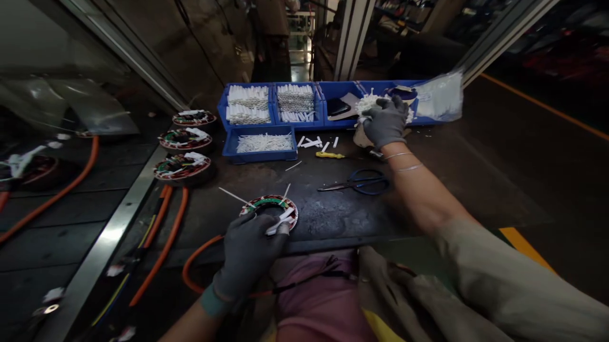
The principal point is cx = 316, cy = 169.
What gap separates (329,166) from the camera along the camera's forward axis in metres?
0.448

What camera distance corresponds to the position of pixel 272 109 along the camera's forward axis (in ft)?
1.503

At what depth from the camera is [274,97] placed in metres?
0.475

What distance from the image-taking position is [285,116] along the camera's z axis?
0.567 meters

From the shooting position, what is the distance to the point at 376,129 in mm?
323

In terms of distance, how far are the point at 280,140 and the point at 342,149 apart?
20.3 centimetres

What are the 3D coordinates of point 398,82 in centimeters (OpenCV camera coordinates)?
(32.7, -46.0, 59.2)

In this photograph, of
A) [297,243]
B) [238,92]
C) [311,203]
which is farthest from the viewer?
[238,92]

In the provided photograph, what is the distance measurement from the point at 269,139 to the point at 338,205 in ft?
1.108

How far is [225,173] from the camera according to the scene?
0.432m

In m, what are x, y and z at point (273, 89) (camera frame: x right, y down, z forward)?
(-0.143, -0.358, 0.502)

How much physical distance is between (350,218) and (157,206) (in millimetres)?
469

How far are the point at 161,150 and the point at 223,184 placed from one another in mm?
280

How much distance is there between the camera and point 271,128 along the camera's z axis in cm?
47.3

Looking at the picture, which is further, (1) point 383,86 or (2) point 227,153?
(1) point 383,86

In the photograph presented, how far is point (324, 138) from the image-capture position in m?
0.516

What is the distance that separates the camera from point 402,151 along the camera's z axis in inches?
12.31

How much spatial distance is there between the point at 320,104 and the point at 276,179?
1.121 ft

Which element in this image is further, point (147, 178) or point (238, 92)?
point (238, 92)

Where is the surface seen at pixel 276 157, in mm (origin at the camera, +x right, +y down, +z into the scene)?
(-113, -46, 428)

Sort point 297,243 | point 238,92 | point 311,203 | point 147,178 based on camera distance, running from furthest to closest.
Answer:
1. point 238,92
2. point 147,178
3. point 311,203
4. point 297,243

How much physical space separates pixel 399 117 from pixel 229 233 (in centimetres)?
44.1
